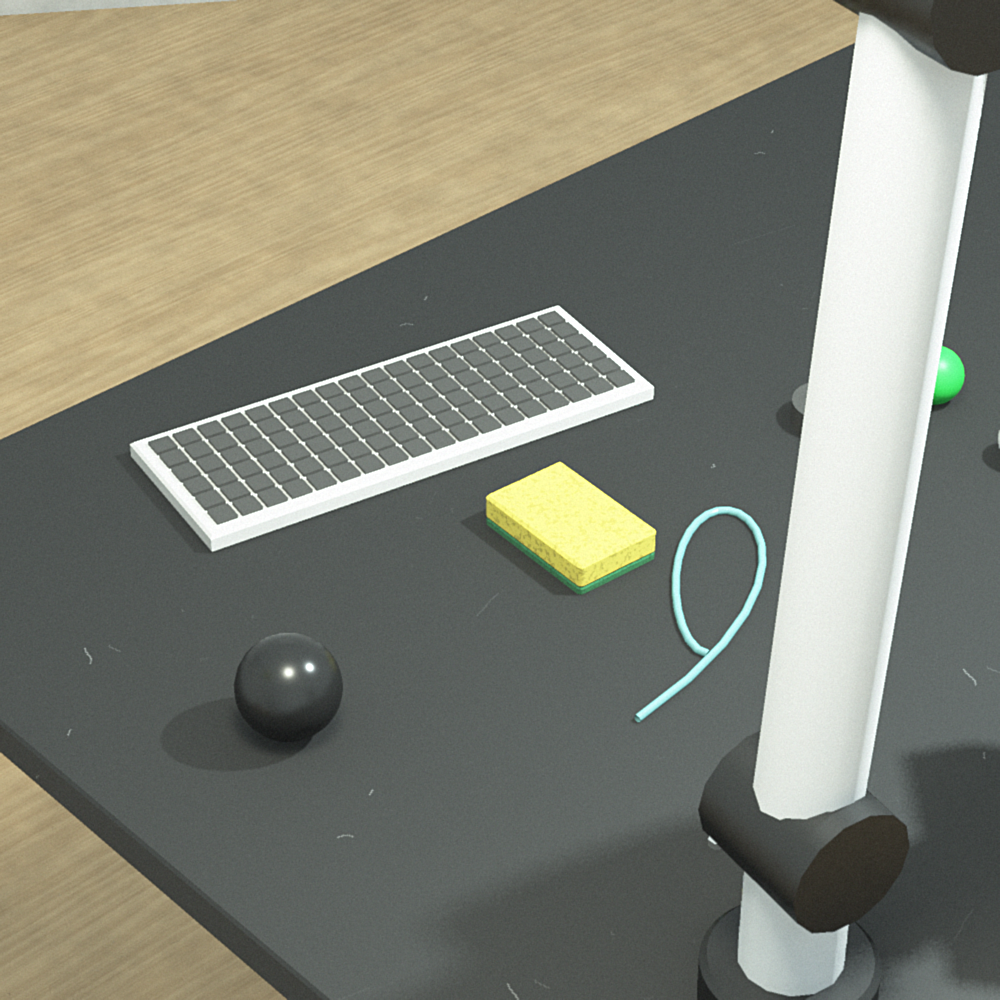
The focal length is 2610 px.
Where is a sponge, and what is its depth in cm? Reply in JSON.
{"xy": [570, 528], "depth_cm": 174.8}
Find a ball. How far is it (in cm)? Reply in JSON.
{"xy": [288, 687], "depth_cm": 156.9}
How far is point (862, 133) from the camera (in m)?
1.118
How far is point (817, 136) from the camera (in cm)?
224.2
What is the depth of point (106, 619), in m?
1.708
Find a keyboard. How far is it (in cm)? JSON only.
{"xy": [386, 426], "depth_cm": 185.8}
